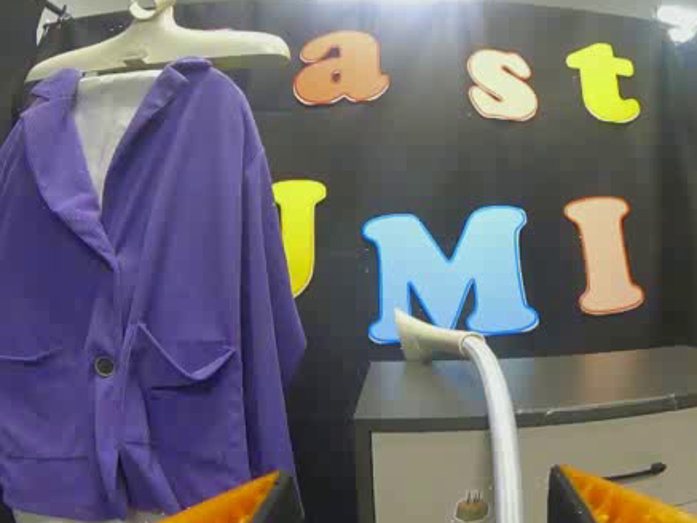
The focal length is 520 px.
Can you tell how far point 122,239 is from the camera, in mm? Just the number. 525
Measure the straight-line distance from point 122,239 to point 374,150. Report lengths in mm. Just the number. 739
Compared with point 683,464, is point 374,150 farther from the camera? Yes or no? yes
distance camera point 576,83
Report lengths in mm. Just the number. 1128
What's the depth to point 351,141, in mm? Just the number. 1161
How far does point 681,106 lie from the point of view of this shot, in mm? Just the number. 1020
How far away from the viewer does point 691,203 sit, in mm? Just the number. 955
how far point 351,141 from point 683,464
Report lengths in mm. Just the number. 983
